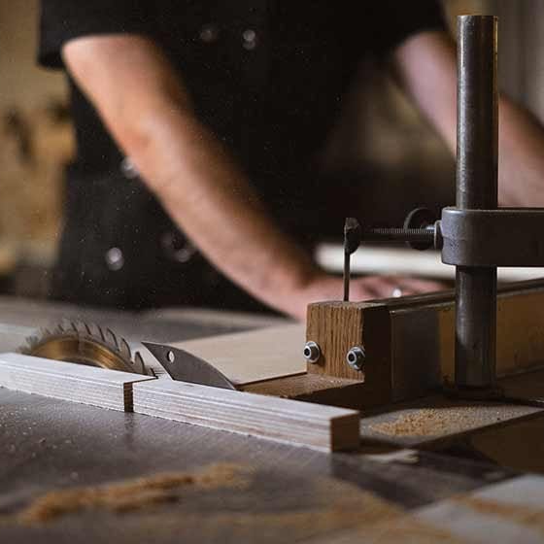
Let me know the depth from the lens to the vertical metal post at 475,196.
1.364m.
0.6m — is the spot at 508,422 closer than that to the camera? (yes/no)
No.
